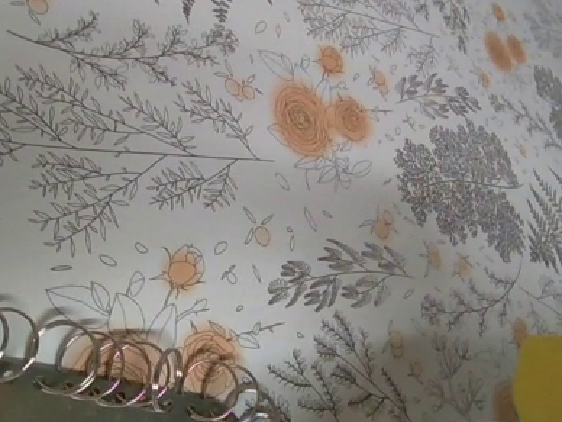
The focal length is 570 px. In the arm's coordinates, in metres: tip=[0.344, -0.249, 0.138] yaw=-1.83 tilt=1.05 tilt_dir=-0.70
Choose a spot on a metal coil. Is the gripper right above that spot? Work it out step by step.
Metal coil: pixel (96, 380)
Where the gripper would land: (8, 398)
Gap right in the picture ~ 0.030 m
Gap up in the picture ~ 0.007 m
Picture right, in the arm's axes = (cos(yaw), sin(yaw)) = (cos(-1.83), sin(-1.83)) = (-0.256, -0.967)
Picture up, in the arm's axes = (-sin(yaw), cos(yaw)) = (0.967, -0.256)
Move = gap right * picture right + gap up * picture up = 0.030 * (-0.256, -0.967) + 0.007 * (0.967, -0.256) = (-0.001, -0.031) m
Target = tip + move = (0.344, -0.249) + (-0.001, -0.031) = (0.343, -0.280) m
Length of the move = sqrt((-0.001)**2 + (-0.031)**2) = 0.031 m
Lined up (within 0.02 m)? 0.031 >= 0.02, so no
